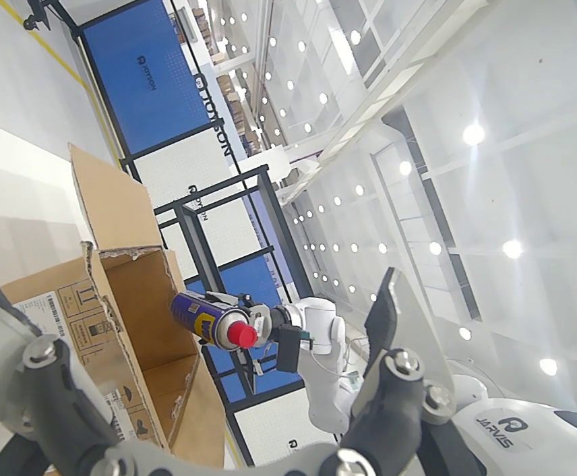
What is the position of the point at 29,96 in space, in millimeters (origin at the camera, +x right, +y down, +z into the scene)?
(-1627, -917, 1805)

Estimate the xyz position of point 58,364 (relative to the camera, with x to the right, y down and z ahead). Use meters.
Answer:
(-0.056, 0.031, 0.068)

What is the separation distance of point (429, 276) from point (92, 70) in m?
5.704

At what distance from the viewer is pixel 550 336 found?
15.028ft

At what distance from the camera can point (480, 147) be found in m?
4.626

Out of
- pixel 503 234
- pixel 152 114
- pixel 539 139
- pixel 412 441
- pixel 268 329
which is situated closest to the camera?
pixel 412 441

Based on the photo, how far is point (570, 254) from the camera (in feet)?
13.542

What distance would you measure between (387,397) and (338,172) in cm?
671.3

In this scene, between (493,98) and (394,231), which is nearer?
(493,98)

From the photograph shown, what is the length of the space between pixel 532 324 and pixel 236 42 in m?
6.072

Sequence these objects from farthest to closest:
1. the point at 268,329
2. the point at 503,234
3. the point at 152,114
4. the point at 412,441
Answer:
the point at 503,234, the point at 152,114, the point at 268,329, the point at 412,441

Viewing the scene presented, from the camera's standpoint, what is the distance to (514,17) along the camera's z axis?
152.58 inches

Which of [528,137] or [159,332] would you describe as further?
[528,137]

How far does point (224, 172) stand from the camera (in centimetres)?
332.9

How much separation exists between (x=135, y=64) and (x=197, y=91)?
73.1cm

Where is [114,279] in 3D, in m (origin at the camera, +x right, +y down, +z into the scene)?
(-0.316, 0.075, 0.544)

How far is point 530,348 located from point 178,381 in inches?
224.71

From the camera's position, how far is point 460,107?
15.295 ft

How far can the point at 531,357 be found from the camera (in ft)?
15.803

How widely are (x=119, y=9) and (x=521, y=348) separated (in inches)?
261.80

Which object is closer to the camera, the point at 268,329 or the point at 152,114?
the point at 268,329

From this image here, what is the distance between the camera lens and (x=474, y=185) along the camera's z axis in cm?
483.3

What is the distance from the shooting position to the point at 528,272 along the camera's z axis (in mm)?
4594
